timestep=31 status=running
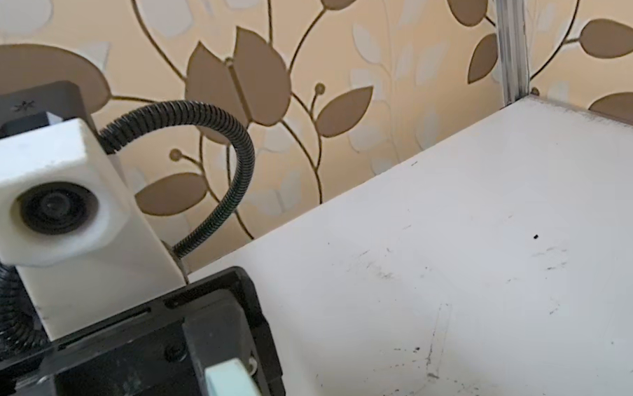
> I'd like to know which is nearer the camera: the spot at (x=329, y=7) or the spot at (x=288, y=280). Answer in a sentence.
The spot at (x=288, y=280) is closer to the camera.
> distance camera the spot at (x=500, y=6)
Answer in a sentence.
The depth is 78.9 cm.
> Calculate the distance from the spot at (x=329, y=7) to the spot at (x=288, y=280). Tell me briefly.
37.4 cm or so.
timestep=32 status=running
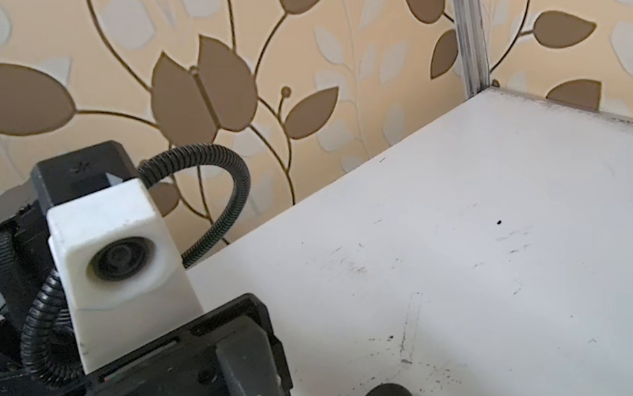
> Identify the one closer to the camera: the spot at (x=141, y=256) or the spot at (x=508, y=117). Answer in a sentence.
It looks like the spot at (x=141, y=256) is nearer.
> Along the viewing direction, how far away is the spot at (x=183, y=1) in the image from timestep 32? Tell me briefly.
About 64.1 cm from the camera.
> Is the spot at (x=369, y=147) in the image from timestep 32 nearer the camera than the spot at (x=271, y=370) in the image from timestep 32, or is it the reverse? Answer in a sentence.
The nearer one is the spot at (x=271, y=370) in the image from timestep 32.
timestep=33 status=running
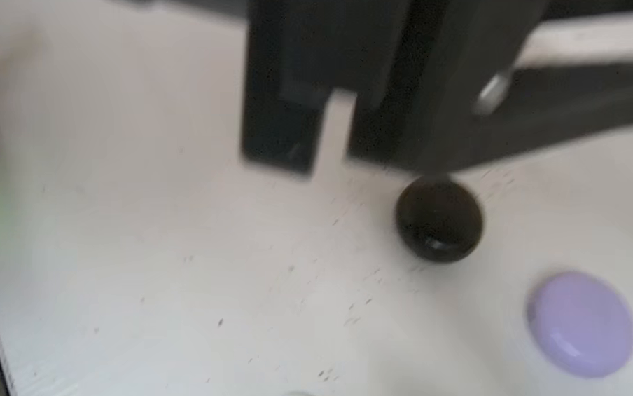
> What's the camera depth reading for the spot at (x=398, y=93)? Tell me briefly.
8.0 cm.
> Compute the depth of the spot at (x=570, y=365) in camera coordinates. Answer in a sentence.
The camera is 21.5 cm from the spot at (x=570, y=365).
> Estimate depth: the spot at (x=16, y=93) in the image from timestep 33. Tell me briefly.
Somewhere near 31.9 cm.
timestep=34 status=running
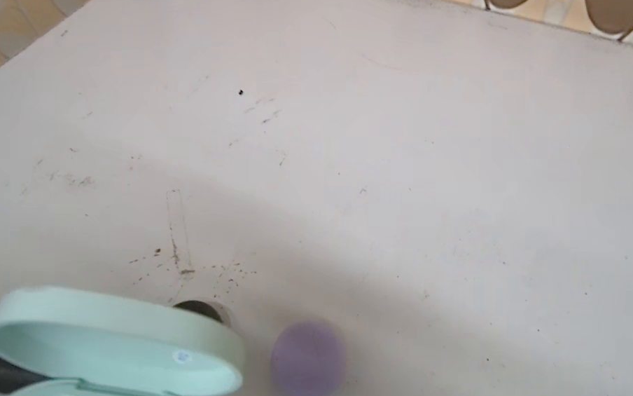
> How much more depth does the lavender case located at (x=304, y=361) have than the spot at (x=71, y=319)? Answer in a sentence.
That's about 20.0 cm.
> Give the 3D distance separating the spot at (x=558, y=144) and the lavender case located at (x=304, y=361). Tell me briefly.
Best guess: 30.9 cm.
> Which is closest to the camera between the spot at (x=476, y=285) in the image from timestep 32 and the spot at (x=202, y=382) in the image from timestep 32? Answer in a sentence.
It looks like the spot at (x=202, y=382) in the image from timestep 32 is nearer.
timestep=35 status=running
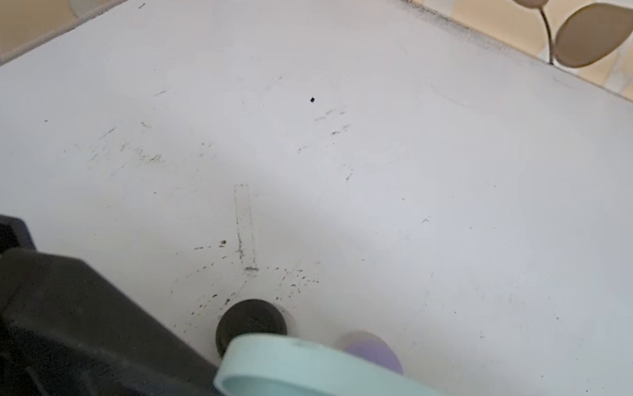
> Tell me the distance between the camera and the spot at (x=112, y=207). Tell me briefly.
Maybe 40.5 cm.
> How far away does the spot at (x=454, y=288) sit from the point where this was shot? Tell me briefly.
38.1 cm from the camera.
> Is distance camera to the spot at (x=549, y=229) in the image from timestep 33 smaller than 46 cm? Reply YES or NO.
YES
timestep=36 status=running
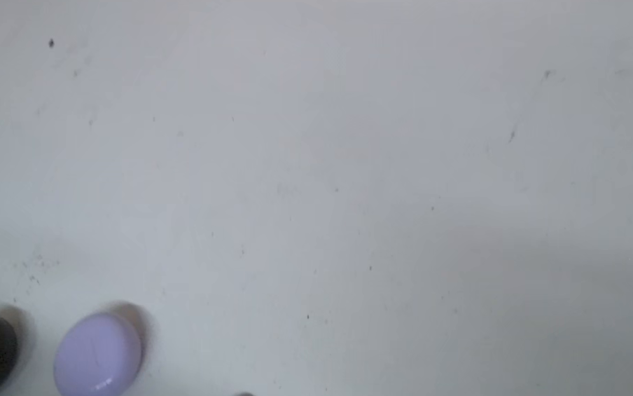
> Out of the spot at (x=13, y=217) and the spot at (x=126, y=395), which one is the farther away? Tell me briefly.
The spot at (x=13, y=217).
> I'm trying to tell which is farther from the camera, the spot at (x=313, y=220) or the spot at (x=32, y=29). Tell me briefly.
Probably the spot at (x=32, y=29).
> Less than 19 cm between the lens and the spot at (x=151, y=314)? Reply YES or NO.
NO
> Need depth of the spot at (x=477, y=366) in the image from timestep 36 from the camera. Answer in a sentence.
That's 23.8 cm.
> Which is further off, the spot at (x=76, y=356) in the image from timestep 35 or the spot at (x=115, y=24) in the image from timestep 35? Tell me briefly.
Farther: the spot at (x=115, y=24) in the image from timestep 35
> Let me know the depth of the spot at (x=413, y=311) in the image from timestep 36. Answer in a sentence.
The camera is 25.8 cm from the spot at (x=413, y=311) in the image from timestep 36.
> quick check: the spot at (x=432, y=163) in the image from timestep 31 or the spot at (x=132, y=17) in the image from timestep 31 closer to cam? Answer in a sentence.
The spot at (x=132, y=17) in the image from timestep 31 is in front.
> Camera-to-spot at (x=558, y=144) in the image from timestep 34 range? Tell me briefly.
43.8 cm from the camera.
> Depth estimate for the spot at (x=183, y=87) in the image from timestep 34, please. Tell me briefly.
Depth: 51.5 cm.
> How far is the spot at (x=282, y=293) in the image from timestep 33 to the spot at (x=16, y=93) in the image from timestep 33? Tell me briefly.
22.1 cm
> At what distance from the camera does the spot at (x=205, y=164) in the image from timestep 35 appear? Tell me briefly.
Somewhere near 44.1 cm.
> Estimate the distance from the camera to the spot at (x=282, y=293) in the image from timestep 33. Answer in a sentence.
The depth is 24.6 cm.
